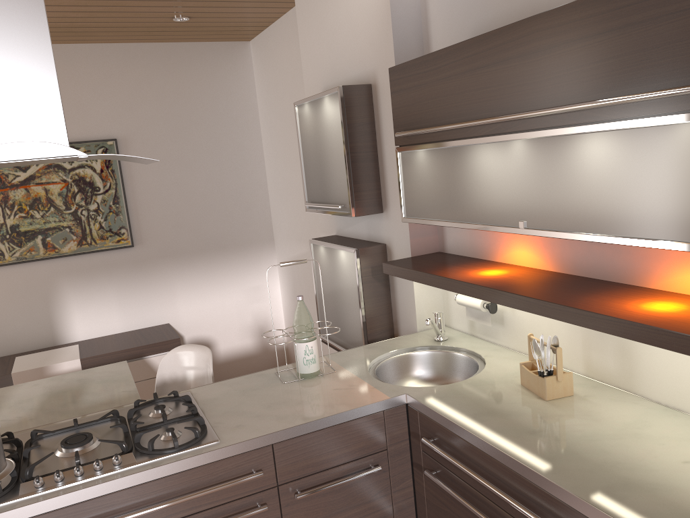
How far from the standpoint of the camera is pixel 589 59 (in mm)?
1446

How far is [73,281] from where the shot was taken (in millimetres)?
4349

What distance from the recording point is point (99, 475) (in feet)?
5.57

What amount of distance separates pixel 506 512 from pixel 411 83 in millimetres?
1447

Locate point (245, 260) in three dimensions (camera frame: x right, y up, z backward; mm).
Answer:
(-812, -8, -4882)

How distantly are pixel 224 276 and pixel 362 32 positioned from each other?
2603 mm

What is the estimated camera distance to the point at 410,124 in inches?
87.4

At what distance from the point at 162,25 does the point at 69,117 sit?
38.2 inches

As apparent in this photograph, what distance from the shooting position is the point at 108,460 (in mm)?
1744

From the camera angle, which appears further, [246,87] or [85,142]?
[246,87]

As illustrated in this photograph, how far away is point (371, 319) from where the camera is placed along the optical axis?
290 centimetres

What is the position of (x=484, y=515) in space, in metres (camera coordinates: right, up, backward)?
(0.40, -0.73, -1.69)

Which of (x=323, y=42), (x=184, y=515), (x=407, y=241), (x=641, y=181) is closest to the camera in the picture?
(x=641, y=181)

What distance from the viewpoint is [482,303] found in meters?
2.38

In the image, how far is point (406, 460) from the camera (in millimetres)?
2095

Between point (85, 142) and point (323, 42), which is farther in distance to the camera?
point (85, 142)

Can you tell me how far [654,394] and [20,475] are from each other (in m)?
1.89

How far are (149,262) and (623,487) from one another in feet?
12.7

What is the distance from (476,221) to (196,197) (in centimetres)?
315

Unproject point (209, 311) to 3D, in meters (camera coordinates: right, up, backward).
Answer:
(-1.09, -0.42, -4.80)

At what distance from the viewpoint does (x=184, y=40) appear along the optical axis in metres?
4.43

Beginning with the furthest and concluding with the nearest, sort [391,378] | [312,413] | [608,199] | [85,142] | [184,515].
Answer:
1. [85,142]
2. [391,378]
3. [312,413]
4. [184,515]
5. [608,199]

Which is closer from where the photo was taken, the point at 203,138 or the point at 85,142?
the point at 85,142
